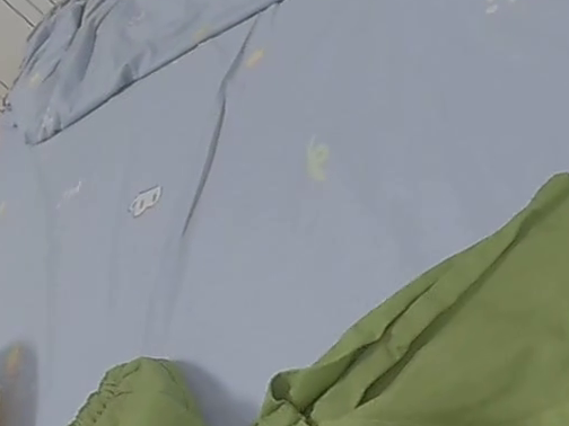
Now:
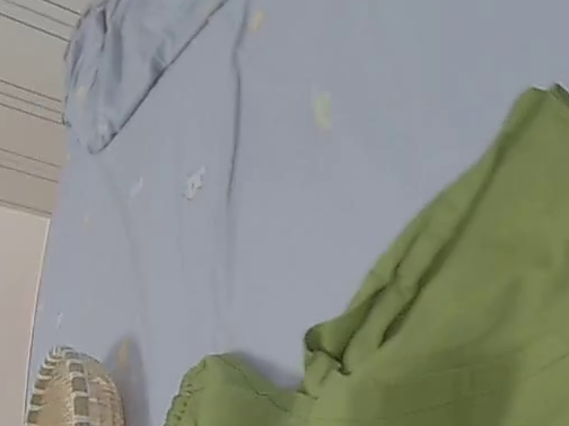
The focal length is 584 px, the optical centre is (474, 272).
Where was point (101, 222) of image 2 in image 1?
[19, 215]
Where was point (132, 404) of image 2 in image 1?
[14, 417]
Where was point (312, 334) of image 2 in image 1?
[279, 380]
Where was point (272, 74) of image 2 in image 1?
[264, 114]
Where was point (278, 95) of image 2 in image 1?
[267, 135]
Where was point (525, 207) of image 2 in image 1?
[542, 298]
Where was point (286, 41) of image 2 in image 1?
[286, 85]
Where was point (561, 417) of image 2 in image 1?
out of view
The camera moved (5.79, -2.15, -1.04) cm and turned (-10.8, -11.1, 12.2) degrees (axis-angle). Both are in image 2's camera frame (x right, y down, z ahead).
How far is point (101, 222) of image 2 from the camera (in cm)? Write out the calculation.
In image 1: (19, 215)
Lens distortion: too large to triangulate
Estimated depth ≈ 82.7 cm
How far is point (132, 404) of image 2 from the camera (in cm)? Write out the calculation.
In image 1: (14, 417)
Lens distortion: too large to triangulate
Estimated depth ≈ 57.5 cm
